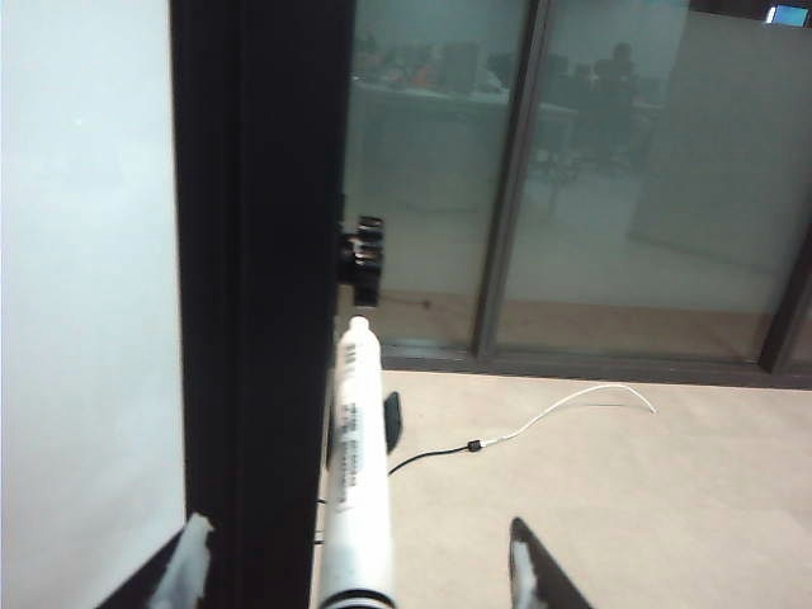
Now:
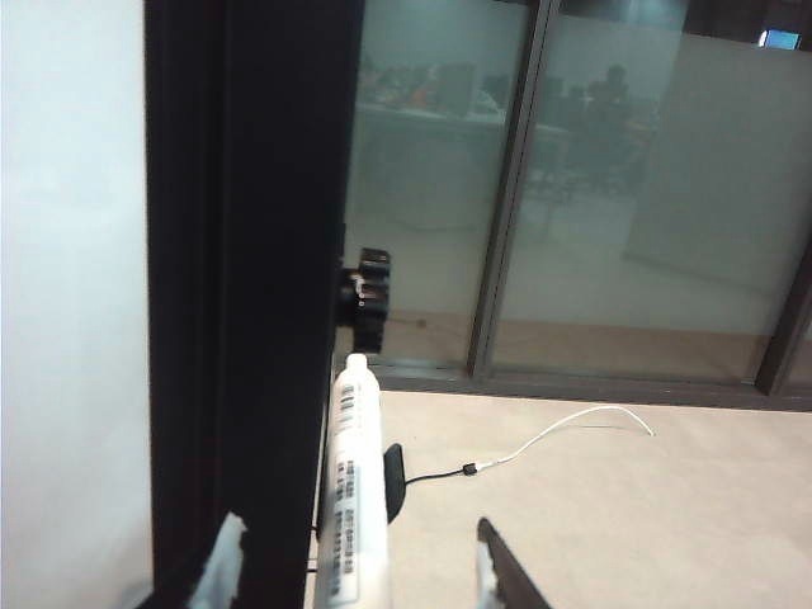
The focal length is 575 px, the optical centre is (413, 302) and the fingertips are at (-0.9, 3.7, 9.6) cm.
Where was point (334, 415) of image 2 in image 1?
[338, 369]
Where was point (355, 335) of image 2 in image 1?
[355, 292]
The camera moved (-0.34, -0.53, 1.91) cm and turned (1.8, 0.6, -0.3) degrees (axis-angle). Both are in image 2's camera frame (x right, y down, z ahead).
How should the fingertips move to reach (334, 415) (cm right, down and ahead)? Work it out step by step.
Match in image 1: (338, 369)
Lens distortion: small
Corrected for the turn = (338, 369) rotated by (-1.8, -0.6, 0.3) degrees = (331, 387)
Parallax in y = 387 - 415 = -28 px
Pixels from centre = 387 - 302 = 85 px
Depth = (focal length * move down - pixels from centre * move ahead) / parallax = (575 * (-0.53) - 85 * 1.91) / (-28) = (-304.75 - 162.35) / (-28) = -467.1 / (-28) = 16.7 cm
Right of the camera = (x - centre x) * depth / focal length = (334 - 413) * 16.7 / 575 = -2.3 cm
Down from the camera = (y - centre y) * depth / focal length = (415 - 302) * 16.7 / 575 = 3.3 cm
From the fingertips = (right, down, depth) - fingertips = (-2.3, 3.3, 16.7) - (-0.9, 3.7, 9.6) = (-1.4, -0.4, 7.1) cm
Between the fingers? no
